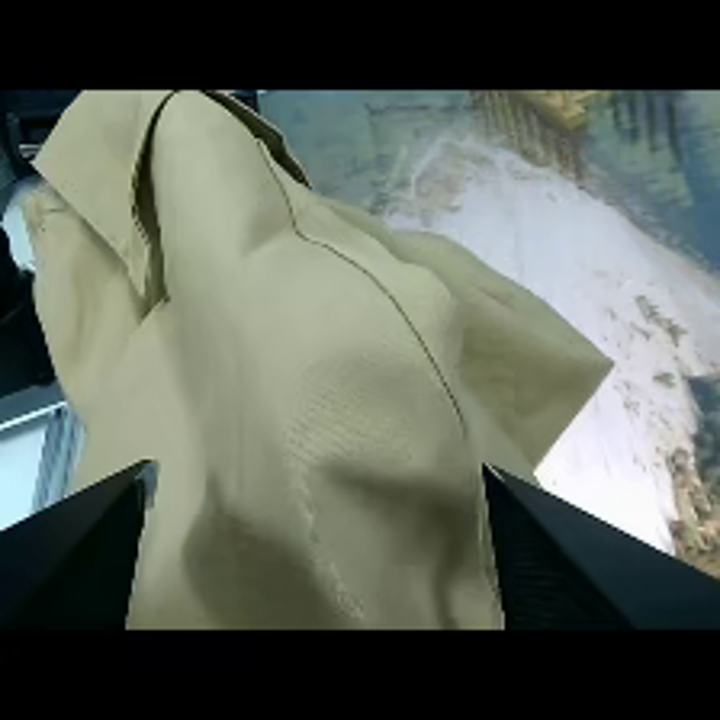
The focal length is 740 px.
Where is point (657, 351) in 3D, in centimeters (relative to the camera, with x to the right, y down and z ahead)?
(22.6, -3.0, 48.2)

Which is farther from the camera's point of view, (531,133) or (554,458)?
(531,133)

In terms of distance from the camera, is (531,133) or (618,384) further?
(531,133)

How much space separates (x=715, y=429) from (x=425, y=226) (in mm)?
317

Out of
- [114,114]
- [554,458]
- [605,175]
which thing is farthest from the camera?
[605,175]

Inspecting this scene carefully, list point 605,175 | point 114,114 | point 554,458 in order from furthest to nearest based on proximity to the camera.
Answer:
point 605,175, point 554,458, point 114,114

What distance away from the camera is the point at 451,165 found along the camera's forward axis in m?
0.72

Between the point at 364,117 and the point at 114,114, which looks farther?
the point at 364,117

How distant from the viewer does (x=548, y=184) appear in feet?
2.10

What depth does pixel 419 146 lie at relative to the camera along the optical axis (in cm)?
76.5

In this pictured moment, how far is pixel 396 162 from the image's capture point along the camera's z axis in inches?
29.79

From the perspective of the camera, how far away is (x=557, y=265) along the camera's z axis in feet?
1.84

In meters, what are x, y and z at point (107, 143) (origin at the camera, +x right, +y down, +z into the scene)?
(-0.092, -0.115, 0.334)

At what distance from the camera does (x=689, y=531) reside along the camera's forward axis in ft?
1.30

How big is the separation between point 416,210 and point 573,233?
15.6 cm

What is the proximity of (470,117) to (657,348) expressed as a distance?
15.52 inches

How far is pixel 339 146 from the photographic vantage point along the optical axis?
81.7cm

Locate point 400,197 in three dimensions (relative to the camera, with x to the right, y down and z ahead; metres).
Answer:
(0.085, -0.192, 0.708)

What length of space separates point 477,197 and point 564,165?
0.08 meters

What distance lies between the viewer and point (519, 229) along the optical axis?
61.2cm

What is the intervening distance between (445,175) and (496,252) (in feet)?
0.48

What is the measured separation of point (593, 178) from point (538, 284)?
0.14 meters

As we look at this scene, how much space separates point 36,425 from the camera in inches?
25.71
